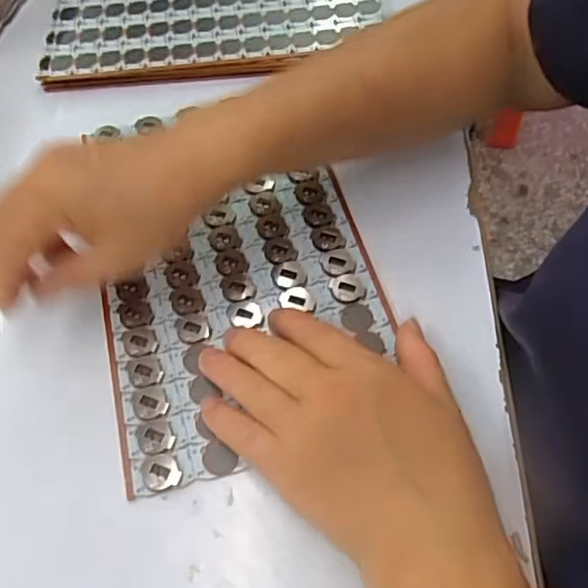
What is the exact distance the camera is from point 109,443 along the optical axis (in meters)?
0.297

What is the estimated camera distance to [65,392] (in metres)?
0.310

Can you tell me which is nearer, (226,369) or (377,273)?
(226,369)

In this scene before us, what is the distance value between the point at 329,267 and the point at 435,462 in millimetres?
135

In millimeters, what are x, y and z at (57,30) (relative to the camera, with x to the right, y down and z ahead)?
(-190, -210, 441)

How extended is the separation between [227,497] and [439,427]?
0.355 feet

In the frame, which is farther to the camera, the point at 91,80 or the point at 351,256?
the point at 91,80

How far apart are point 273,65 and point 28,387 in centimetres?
27.8

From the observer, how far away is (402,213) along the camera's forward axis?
36.4 centimetres

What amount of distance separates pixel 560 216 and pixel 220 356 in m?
1.156

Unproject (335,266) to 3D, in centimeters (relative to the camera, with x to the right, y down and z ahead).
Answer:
(2.3, -1.7, 33.7)

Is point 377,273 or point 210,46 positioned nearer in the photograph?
point 377,273

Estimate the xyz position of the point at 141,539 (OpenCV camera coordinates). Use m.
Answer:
(-0.074, 0.117, 0.273)

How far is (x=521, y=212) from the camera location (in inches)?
52.16

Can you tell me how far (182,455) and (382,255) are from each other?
16.5cm

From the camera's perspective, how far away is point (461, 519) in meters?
0.224

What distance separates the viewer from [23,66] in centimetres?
44.1

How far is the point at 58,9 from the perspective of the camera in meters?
0.454

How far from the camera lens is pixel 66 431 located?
11.85 inches

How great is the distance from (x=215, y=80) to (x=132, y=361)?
0.231m

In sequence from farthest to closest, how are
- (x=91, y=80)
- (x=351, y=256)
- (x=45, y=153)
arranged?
(x=91, y=80) > (x=351, y=256) > (x=45, y=153)

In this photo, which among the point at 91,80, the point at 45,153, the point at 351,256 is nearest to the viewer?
the point at 45,153

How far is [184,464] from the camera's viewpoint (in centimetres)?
28.5
